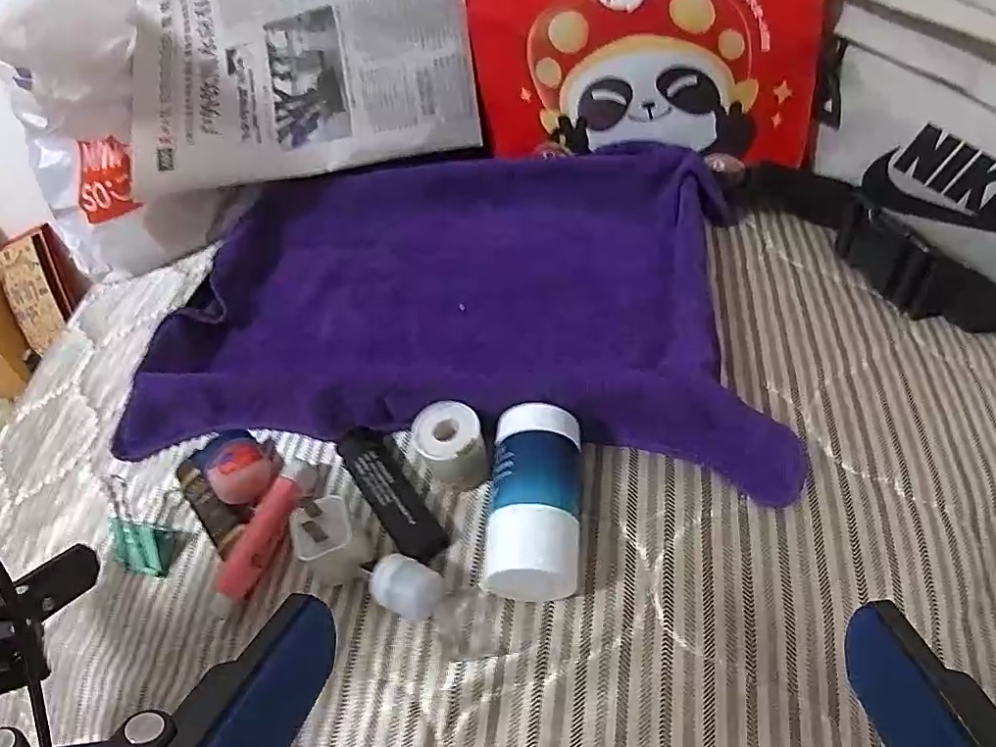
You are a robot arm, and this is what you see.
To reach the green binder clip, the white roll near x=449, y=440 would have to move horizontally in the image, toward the left.
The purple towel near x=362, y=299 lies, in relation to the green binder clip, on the right side of it in the image.
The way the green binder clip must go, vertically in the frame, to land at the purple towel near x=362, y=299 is up.
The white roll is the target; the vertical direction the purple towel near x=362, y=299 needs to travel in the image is down.
